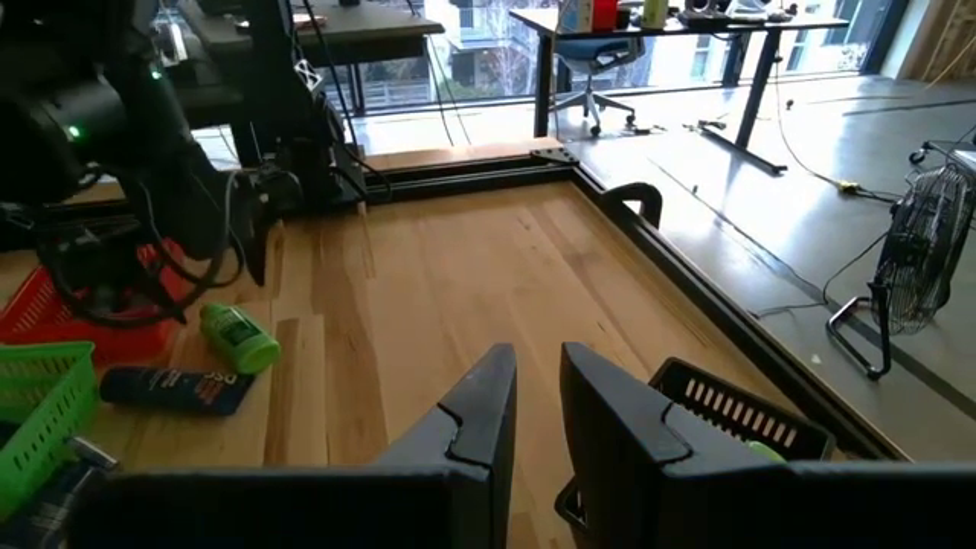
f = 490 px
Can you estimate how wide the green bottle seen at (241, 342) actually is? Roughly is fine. 0.04 meters
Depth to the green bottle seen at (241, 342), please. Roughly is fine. 0.41 meters
